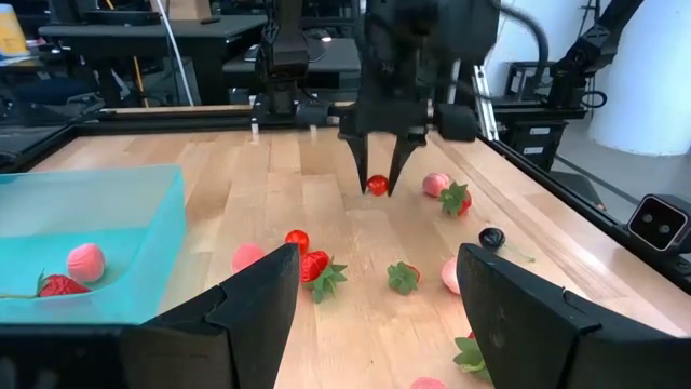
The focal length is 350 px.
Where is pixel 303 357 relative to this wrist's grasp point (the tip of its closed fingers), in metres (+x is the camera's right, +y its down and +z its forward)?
(-0.041, 0.091, 0.131)

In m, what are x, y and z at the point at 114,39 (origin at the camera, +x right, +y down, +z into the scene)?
(-0.583, -0.395, 0.863)

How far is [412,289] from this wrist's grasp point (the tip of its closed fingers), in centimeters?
19.9

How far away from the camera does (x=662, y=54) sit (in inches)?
99.64

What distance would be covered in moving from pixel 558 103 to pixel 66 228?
2.853ft

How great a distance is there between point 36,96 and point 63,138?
2734mm

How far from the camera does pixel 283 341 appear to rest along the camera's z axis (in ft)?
0.289

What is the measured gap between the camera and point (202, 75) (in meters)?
0.909

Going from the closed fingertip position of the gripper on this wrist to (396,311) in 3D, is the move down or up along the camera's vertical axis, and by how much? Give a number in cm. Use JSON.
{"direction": "down", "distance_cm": 7.2}

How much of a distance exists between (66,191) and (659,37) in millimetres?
3549

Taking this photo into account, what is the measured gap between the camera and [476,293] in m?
0.091

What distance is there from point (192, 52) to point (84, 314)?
0.819m

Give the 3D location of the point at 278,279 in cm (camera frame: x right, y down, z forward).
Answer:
(-1.6, 1.9, 8.1)

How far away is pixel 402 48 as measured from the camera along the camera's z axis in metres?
0.316

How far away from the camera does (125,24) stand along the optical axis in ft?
2.978

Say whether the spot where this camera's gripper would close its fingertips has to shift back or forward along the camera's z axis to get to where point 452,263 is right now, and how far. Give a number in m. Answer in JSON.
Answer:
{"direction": "forward", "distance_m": 0.192}

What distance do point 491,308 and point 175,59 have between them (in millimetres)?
994

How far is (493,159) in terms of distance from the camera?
0.559 m

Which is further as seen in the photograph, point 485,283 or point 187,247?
point 187,247

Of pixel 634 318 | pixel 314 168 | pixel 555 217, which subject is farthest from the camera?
pixel 314 168

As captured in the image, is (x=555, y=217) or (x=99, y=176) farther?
(x=555, y=217)

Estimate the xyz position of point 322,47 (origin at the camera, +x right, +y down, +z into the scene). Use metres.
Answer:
(-0.086, -0.489, 1.129)

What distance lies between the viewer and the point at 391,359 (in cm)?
24.1

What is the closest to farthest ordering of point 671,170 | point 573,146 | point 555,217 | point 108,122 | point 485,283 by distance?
point 485,283 → point 555,217 → point 108,122 → point 671,170 → point 573,146

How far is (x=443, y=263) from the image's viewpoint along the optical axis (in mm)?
336

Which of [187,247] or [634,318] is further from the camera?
[187,247]

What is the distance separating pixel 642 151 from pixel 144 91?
3.754 m
